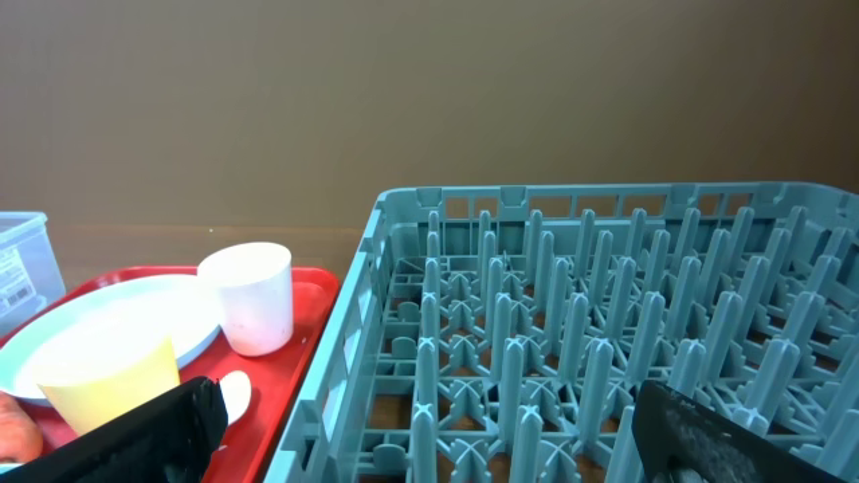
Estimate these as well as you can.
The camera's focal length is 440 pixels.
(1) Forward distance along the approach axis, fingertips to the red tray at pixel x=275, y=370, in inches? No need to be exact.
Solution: Measured along the approach axis, the fingertips are short of the red tray at pixel x=275, y=370 by 8 in.
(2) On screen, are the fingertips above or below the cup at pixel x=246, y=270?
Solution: The fingertips appear below the cup at pixel x=246, y=270 in the 2D image.
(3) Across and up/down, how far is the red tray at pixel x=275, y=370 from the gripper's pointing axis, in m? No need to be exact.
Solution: The alignment correction needed for the red tray at pixel x=275, y=370 in the gripper frame is 0.13 m to the left and 0.18 m down.
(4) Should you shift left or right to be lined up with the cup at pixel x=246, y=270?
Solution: From the hand's current position, the cup at pixel x=246, y=270 is to the left.
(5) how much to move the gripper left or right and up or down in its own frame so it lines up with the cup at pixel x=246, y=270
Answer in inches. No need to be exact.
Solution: In the gripper's own frame, pointing the fingers straight at the cup at pixel x=246, y=270 calls for a shift of 6 in to the left and 4 in down.
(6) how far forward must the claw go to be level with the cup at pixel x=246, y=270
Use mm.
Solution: To be level with the cup at pixel x=246, y=270, the gripper must still advance 255 mm.
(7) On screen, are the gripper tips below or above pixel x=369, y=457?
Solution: In the frame, the gripper tips are above pixel x=369, y=457.
